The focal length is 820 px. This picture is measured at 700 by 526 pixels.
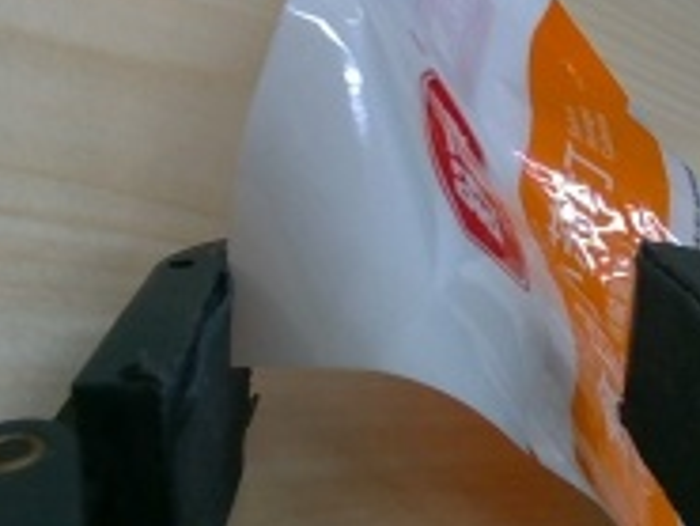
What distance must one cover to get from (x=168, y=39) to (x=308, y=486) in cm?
7.5

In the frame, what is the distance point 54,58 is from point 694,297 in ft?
0.30

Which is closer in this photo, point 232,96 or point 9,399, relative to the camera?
point 9,399

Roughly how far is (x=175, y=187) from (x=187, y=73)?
23 mm

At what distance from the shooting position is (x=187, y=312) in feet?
0.26

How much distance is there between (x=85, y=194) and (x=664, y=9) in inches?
10.91

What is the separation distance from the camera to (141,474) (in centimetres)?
6.7

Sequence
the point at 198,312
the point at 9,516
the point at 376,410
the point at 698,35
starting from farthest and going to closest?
the point at 698,35
the point at 376,410
the point at 198,312
the point at 9,516

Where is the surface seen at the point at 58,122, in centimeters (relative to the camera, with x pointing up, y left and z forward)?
(1.9, 4.0, 11.5)

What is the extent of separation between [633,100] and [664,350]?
18.2 cm

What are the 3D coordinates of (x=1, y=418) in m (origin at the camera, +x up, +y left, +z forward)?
(-0.017, 0.039, 0.093)

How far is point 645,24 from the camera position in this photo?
0.968 ft

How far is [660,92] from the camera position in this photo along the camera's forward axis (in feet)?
0.90

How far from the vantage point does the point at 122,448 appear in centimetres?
6.7

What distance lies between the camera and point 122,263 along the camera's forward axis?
112 millimetres

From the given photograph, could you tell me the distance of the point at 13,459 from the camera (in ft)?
0.21

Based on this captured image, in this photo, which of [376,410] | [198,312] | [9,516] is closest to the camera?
[9,516]

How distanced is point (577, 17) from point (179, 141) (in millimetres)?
171

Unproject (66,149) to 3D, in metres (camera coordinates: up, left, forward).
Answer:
(0.016, 0.039, 0.114)

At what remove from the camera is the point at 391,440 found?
12.7 cm

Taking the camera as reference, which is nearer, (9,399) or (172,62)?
(9,399)

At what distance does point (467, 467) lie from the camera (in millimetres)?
135
